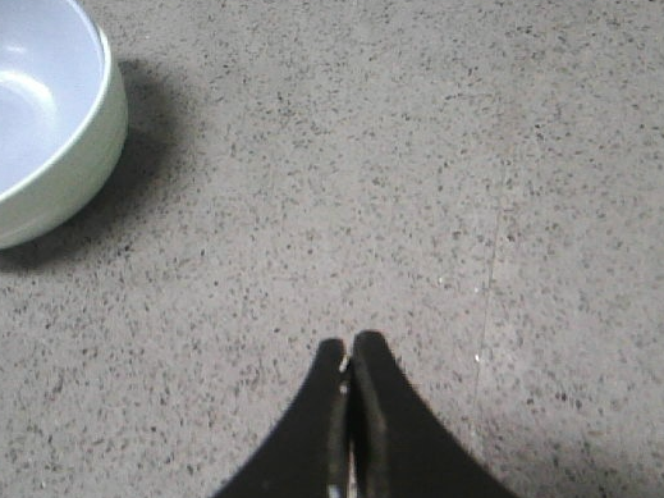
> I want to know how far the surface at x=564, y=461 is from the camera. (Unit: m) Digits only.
0.212
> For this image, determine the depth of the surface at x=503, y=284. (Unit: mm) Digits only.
247
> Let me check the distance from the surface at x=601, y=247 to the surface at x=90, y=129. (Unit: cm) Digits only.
21.3
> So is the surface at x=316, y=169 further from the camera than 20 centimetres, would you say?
Yes.
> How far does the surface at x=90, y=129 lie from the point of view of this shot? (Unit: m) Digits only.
0.264
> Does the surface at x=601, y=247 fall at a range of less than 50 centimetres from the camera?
Yes.
